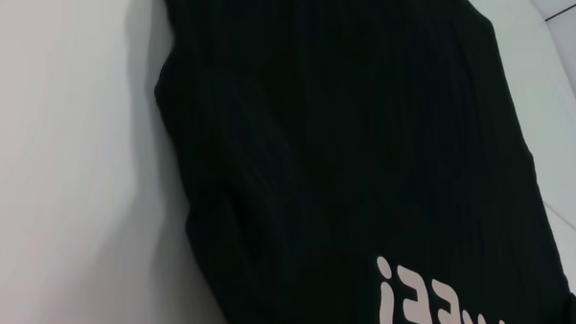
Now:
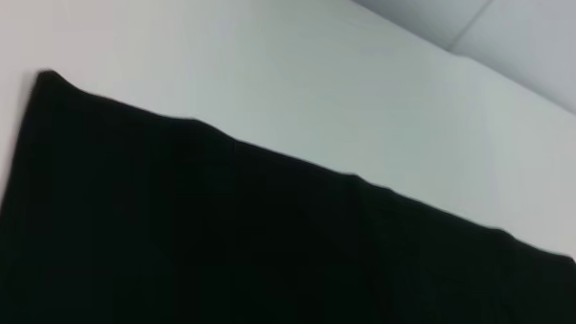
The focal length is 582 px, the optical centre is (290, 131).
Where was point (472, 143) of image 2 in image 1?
out of view
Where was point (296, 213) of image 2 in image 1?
out of view
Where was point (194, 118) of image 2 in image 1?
out of view
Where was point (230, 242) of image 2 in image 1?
out of view
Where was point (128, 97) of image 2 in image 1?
out of view
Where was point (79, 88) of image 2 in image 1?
out of view
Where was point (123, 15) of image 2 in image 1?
out of view
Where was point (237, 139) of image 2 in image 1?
out of view
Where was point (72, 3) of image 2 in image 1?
out of view
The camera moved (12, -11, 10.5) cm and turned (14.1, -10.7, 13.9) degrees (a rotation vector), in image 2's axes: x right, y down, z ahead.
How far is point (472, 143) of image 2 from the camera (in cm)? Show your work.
Same point in image 1: out of view, so can't triangulate
Depth ≈ 67.9 cm
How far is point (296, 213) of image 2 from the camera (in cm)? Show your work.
Same point in image 1: out of view, so can't triangulate
Depth ≈ 41.1 cm
